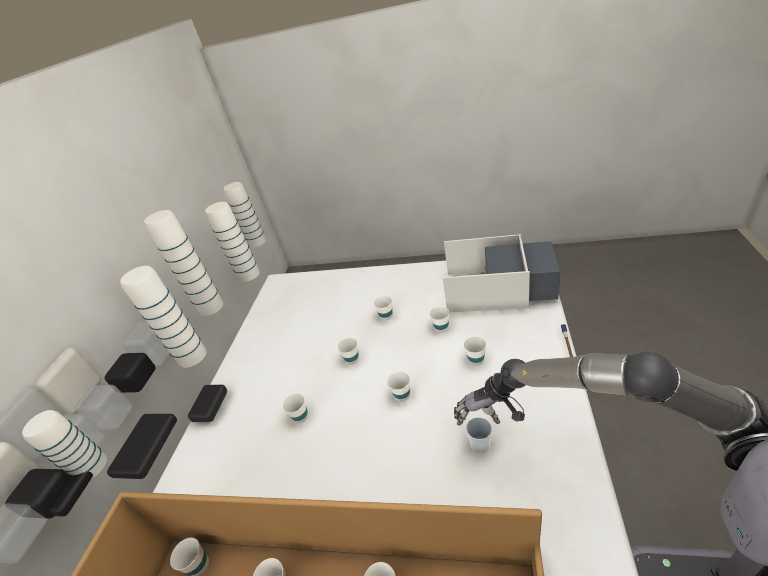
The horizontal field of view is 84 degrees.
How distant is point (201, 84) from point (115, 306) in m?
1.452

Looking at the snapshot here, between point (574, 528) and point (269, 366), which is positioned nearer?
point (574, 528)

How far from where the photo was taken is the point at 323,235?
10.707ft

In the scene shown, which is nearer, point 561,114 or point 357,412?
point 357,412

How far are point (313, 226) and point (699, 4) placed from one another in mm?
2530

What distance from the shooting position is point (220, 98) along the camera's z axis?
269.1 cm

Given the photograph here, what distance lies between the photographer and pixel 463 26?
89.90 inches

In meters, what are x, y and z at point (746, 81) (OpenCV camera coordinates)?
(1.926, -1.097, 2.283)

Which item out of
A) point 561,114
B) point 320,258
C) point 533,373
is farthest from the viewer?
point 320,258

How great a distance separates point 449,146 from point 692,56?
1.322 metres

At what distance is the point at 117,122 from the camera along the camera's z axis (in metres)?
1.897

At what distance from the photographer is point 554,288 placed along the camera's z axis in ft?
5.061

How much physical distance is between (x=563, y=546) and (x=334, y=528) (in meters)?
0.524

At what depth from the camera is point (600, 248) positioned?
293.0 cm

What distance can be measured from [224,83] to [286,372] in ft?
6.511

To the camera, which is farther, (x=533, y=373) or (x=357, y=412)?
(x=357, y=412)

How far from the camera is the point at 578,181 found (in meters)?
2.746

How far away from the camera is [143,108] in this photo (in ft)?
6.742

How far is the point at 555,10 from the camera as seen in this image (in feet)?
7.182

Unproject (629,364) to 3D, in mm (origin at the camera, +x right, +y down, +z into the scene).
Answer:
(445, 139, 780)

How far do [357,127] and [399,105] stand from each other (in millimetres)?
298

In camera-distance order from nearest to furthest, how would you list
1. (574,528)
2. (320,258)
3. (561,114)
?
1. (574,528)
2. (561,114)
3. (320,258)

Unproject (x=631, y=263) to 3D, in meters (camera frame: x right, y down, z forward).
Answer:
(1.587, -0.157, 2.756)
